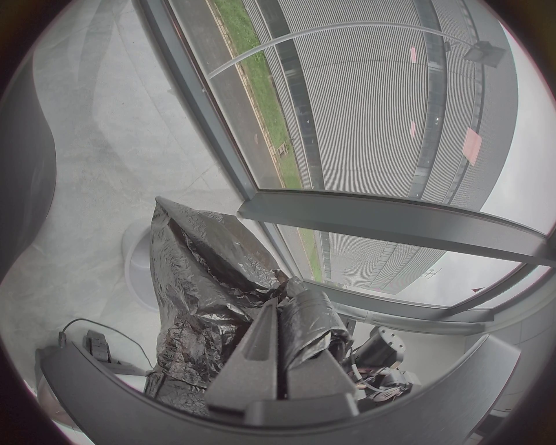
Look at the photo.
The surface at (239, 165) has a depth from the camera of 66 centimetres.
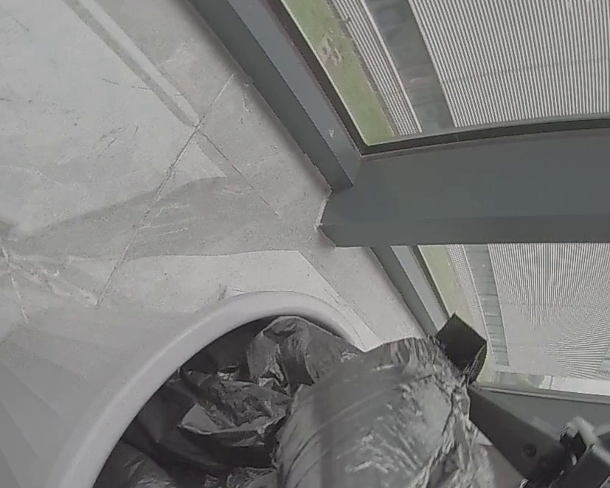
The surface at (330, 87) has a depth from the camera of 58 centimetres.
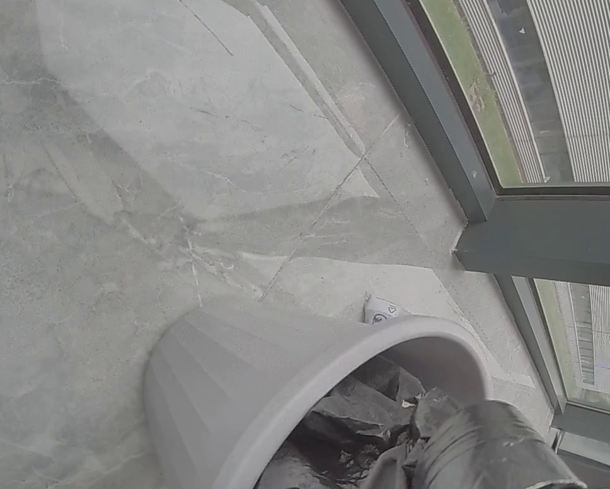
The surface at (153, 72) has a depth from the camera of 30 centimetres.
